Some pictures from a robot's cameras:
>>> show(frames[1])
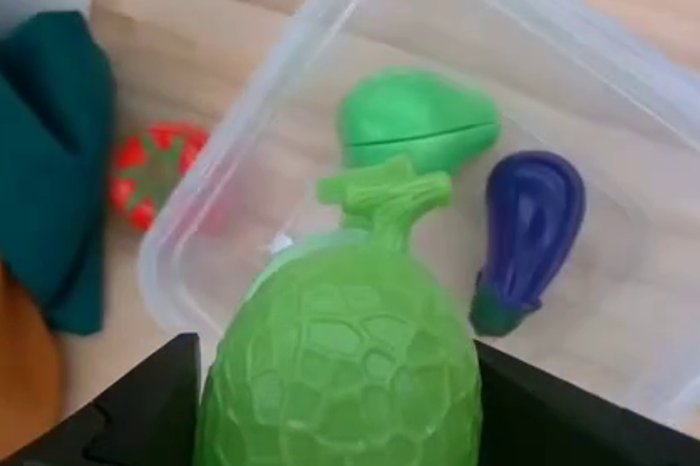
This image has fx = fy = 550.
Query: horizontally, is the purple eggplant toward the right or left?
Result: right
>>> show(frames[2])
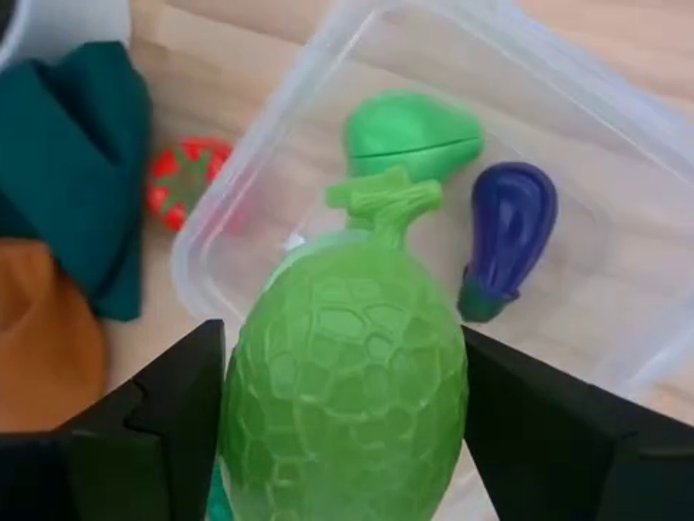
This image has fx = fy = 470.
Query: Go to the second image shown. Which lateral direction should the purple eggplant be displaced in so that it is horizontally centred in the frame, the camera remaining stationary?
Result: left
